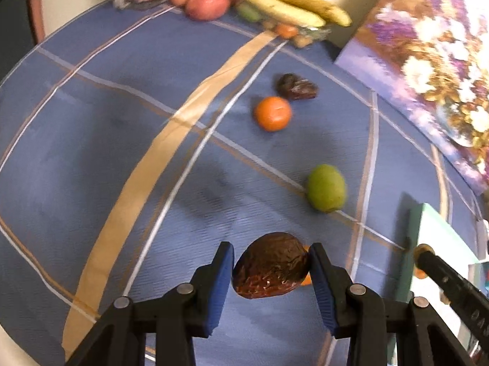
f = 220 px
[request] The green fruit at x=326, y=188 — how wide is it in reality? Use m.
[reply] The green fruit at x=326, y=188: about 0.042 m.
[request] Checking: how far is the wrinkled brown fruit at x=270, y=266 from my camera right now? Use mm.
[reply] Around 101 mm.
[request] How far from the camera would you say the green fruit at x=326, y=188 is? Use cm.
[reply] The camera is 20.3 cm from the green fruit at x=326, y=188.
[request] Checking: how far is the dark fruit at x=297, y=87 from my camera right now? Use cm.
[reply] It's 25.4 cm away.
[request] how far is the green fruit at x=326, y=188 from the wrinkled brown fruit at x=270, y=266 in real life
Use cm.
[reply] They're about 12.2 cm apart.
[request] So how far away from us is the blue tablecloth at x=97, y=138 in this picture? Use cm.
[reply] Approximately 16.8 cm.
